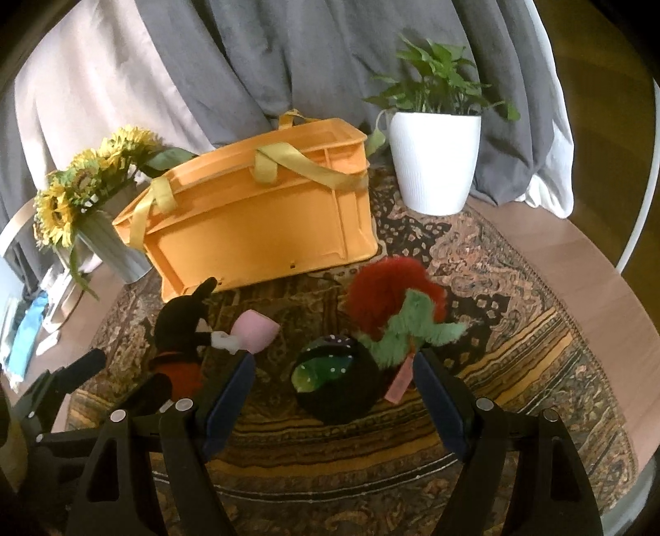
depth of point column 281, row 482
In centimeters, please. Close to 14.0 cm.
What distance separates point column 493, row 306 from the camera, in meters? Approximately 0.218 m.
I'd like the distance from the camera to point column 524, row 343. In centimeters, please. The depth is 18.1 cm.
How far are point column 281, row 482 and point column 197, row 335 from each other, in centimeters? Around 13.0 cm, point to point.
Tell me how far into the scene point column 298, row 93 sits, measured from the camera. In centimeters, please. 32.7 cm.
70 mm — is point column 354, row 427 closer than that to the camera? No
